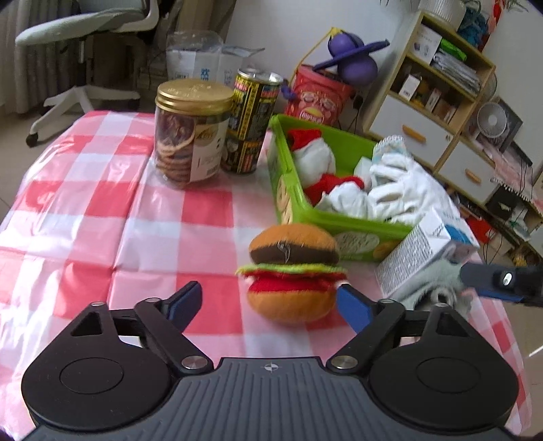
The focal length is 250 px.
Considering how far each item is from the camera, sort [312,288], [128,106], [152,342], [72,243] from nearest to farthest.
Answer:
[152,342] → [312,288] → [72,243] → [128,106]

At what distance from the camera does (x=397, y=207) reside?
273mm

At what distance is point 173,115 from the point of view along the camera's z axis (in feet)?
0.702

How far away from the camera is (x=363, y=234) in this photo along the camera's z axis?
0.233m

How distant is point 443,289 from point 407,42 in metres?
0.986

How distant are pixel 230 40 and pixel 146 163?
3.871ft

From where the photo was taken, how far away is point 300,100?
3.244 feet

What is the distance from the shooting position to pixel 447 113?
87.5 cm

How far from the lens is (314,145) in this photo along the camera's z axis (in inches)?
11.24

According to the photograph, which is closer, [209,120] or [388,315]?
[388,315]

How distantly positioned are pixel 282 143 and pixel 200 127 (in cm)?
9.5

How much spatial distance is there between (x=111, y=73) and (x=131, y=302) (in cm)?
165.7

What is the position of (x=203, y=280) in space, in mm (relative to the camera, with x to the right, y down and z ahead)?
(-58, 45, 211)

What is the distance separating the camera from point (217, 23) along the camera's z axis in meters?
1.008

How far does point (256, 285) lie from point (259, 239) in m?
0.034

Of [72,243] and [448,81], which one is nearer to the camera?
[72,243]

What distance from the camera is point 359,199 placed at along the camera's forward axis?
260 mm

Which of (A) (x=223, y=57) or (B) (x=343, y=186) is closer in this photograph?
(B) (x=343, y=186)

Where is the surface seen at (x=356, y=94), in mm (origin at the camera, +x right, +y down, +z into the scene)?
(418, -656, 1060)

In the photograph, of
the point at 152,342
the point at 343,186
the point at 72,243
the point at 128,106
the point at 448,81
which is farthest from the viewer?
the point at 128,106

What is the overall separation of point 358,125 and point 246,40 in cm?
72.2

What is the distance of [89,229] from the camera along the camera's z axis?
204mm

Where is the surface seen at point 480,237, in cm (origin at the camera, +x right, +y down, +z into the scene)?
(122.3, 5.2, 111.0)
